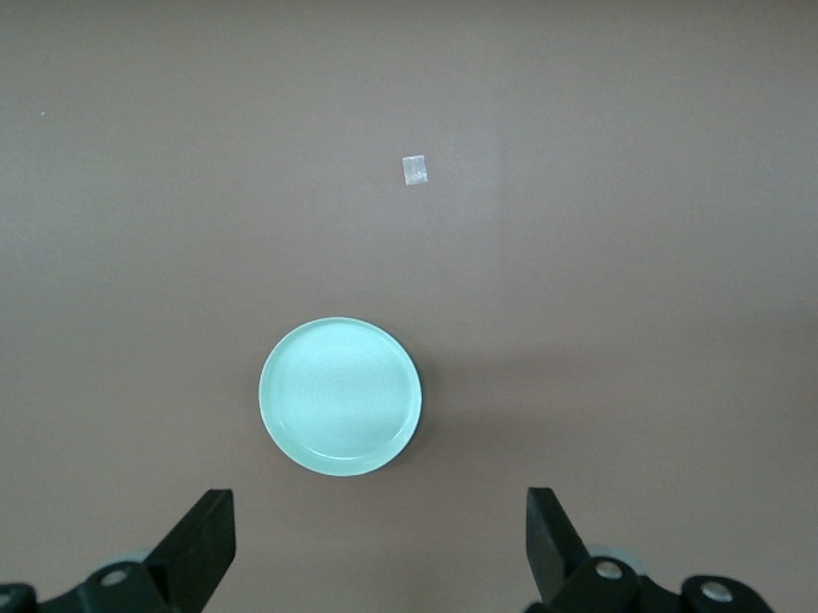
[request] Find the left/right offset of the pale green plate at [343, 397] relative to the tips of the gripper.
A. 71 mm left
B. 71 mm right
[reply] A
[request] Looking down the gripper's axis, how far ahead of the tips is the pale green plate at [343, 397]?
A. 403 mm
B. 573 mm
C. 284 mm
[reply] A
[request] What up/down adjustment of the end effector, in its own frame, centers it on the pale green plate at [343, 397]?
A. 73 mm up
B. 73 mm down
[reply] B
